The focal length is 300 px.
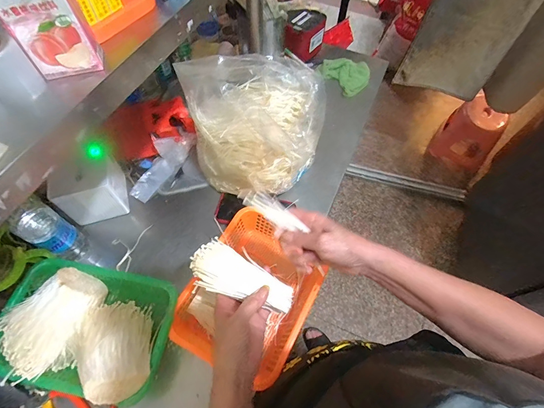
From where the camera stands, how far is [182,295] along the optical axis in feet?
1.694

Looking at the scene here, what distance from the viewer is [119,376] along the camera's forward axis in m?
0.446

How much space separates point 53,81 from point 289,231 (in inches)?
13.01

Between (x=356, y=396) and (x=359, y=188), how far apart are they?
1.495 metres

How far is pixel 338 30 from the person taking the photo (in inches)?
51.57

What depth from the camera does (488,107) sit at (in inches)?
56.71

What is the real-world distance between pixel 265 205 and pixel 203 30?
2.427 feet

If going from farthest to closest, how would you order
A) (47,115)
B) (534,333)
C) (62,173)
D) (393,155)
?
(393,155)
(62,173)
(47,115)
(534,333)

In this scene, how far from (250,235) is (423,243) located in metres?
1.222

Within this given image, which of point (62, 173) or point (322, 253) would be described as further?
point (62, 173)

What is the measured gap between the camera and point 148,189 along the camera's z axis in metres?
0.682

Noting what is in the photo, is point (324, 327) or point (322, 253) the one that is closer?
point (322, 253)

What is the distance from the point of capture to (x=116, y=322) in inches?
19.42

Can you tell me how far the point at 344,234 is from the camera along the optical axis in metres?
0.361

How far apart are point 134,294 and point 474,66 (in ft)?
4.684

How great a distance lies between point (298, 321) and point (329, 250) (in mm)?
194

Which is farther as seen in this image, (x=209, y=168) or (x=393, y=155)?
(x=393, y=155)

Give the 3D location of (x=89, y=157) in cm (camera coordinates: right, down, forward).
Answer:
(-34.9, -8.8, 57.9)

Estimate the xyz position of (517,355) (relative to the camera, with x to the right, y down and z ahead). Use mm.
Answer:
(264, 164, 319)

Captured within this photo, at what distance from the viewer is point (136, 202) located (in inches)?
26.91

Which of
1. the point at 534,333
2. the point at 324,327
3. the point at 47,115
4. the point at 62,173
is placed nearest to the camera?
the point at 534,333

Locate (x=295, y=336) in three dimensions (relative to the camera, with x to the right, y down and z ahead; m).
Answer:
(0.037, 0.212, 0.475)

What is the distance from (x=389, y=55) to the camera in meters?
2.042
